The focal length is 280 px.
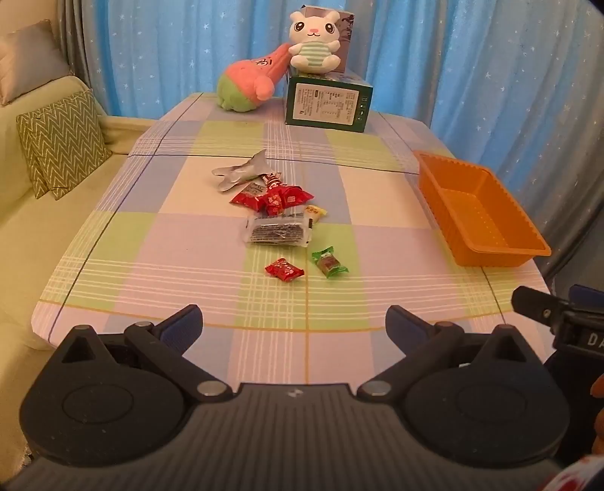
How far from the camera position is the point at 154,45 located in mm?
908

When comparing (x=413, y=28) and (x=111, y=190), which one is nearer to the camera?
(x=111, y=190)

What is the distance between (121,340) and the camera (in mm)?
80

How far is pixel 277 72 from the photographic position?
669 mm

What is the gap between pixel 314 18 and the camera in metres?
0.535

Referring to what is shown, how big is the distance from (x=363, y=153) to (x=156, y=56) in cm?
104.3

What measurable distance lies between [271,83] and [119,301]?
1.970 ft

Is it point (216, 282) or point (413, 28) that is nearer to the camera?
point (216, 282)

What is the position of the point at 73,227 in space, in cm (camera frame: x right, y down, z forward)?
(-78.4, -4.1, 77.8)

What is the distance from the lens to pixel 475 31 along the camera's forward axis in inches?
23.95

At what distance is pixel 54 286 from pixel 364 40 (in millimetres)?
982

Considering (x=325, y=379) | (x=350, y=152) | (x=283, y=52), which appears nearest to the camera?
(x=325, y=379)

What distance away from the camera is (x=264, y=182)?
1.548 ft

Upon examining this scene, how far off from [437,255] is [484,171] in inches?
11.55

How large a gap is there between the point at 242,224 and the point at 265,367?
0.208 meters

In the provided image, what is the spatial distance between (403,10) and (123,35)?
118.8 centimetres

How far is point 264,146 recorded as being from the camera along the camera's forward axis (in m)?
0.563

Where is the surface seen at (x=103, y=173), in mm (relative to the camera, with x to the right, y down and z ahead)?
(-832, -286, 1004)

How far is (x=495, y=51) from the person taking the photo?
0.616 meters

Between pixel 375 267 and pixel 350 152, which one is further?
pixel 350 152

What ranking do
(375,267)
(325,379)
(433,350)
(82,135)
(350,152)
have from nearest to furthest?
1. (433,350)
2. (325,379)
3. (375,267)
4. (350,152)
5. (82,135)

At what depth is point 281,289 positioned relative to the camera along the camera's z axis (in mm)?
327

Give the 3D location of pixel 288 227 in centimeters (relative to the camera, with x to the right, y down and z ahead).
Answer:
(-0.7, -1.5, 35.6)
